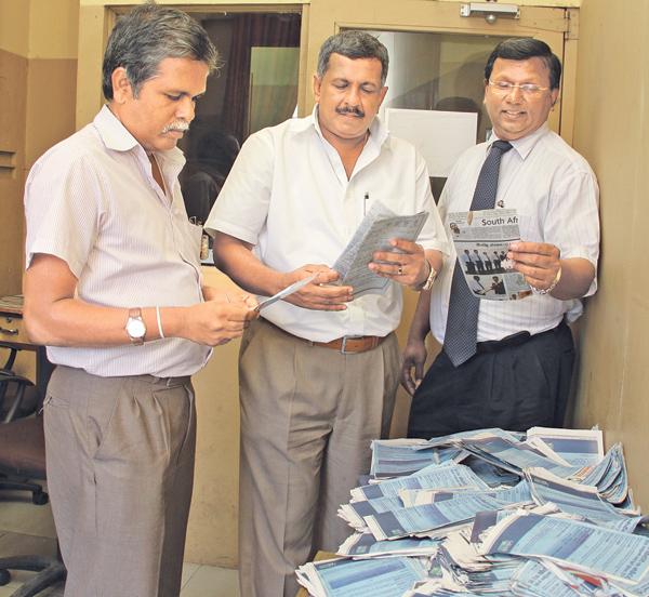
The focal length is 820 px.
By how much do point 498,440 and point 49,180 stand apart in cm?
119

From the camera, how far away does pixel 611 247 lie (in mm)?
2070

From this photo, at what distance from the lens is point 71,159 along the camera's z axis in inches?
64.1

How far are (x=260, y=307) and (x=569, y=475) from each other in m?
0.79

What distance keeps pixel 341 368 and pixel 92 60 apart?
2.03 m

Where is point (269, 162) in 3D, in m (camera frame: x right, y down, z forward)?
(-0.15, -0.37, 2.23)

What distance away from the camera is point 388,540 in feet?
5.04

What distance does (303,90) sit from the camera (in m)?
3.33

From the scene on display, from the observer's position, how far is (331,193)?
2.24 m

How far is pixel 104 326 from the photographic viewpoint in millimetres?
1617

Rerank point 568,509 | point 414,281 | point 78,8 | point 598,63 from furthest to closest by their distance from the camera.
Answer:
point 78,8
point 598,63
point 414,281
point 568,509

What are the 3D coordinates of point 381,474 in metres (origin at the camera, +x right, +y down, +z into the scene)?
(0.13, 0.41, 1.90)

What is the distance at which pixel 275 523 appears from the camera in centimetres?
226

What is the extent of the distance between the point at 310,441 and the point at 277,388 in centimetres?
18

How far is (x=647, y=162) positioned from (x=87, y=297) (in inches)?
48.8

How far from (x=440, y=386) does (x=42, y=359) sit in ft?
5.64

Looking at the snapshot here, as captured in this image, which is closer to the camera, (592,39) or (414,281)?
(414,281)

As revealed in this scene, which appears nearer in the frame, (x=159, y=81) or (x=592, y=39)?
(x=159, y=81)

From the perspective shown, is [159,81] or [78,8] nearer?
[159,81]

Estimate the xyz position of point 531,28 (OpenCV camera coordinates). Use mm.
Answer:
(797, -1039, 3137)

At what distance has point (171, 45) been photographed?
5.59ft

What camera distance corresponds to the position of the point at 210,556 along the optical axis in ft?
10.8

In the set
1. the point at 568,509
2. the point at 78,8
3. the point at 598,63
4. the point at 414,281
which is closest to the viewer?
the point at 568,509
